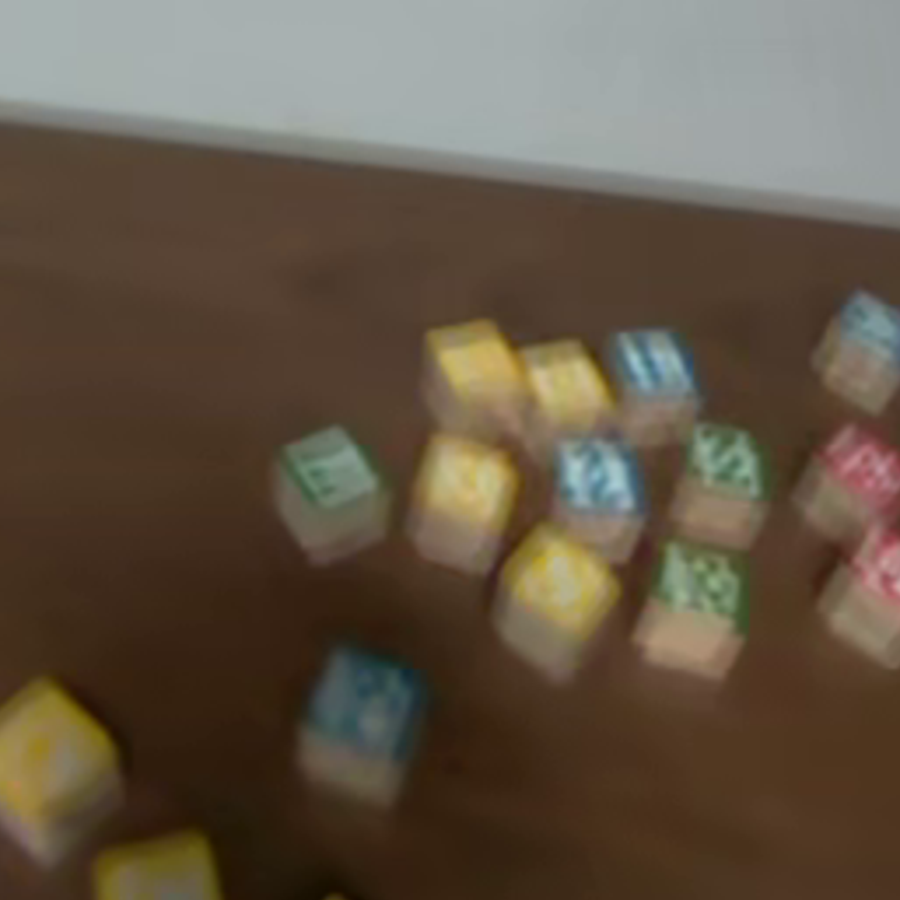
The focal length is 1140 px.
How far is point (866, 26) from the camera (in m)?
0.56
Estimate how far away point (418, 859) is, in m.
0.35
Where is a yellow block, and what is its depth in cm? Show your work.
Location: (155, 873)
Opposite edges: (96, 875), (215, 875)
Size in the image = 215 - 96 = 119 px
True size ≈ 3.2 cm
Distance = focal length · true size / size in the image = 1140 · 3.2 / 119 = 30.7 cm
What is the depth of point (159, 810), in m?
0.35
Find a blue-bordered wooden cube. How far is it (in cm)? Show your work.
Location: (870, 344)
Opposite edges: (839, 394), (895, 309)
Size in the image = √((895 - 839)² + (394 - 309)²) = 102 px
True size ≈ 4.7 cm
Distance = focal length · true size / size in the image = 1140 · 4.7 / 102 = 52.5 cm
